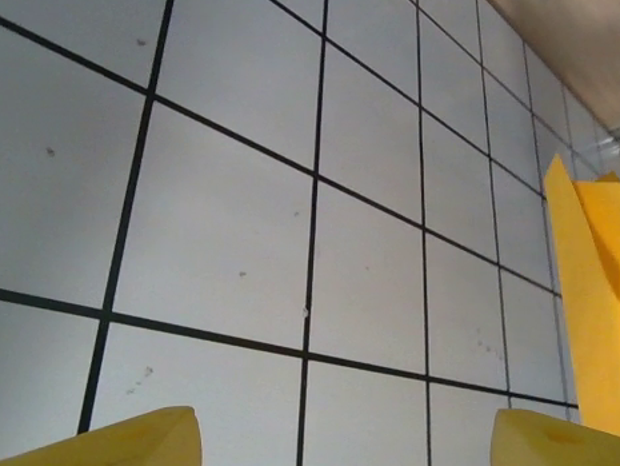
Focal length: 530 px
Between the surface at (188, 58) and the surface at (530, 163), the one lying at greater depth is the surface at (530, 163).
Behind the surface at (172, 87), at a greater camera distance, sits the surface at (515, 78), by 29.9 centimetres.
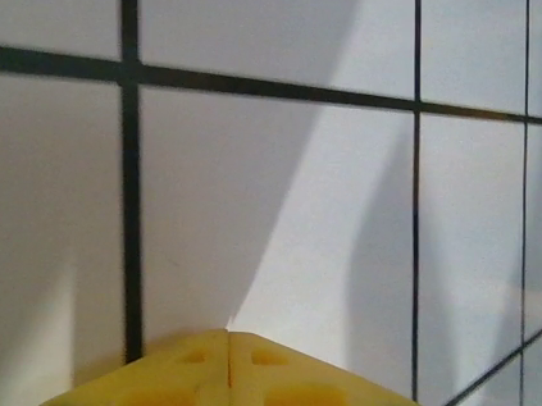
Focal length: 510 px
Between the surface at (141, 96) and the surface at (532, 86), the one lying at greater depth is the surface at (532, 86).
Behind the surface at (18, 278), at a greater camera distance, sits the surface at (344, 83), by 5.6 centimetres.
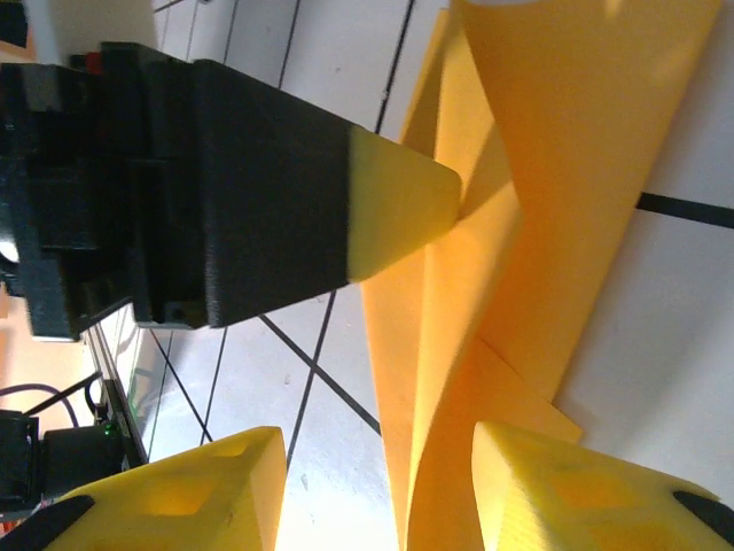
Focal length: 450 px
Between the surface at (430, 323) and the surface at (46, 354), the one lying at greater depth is the surface at (46, 354).
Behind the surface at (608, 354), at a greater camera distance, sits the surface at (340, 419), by 8.0 centimetres.
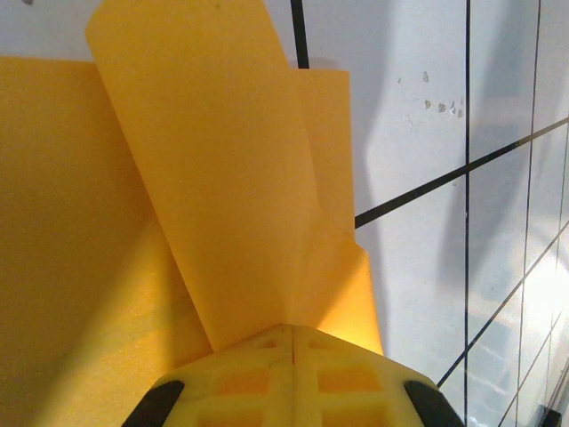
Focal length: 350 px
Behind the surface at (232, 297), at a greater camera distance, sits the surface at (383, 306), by 5.0 centimetres.
